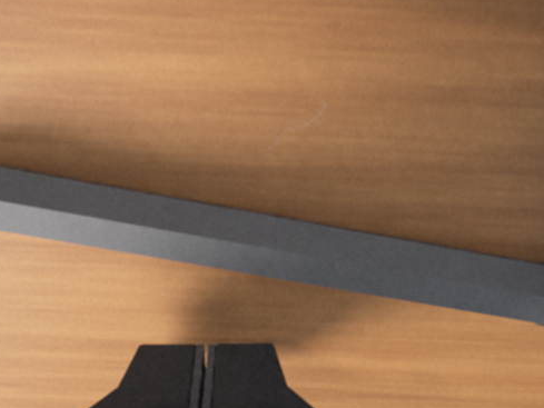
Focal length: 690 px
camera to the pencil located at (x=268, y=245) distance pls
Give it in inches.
4.0

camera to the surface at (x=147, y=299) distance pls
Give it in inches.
4.7

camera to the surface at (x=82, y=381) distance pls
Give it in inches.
5.1

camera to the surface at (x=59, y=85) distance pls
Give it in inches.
3.8

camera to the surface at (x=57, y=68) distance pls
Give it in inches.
3.8

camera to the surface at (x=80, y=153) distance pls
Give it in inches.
4.1

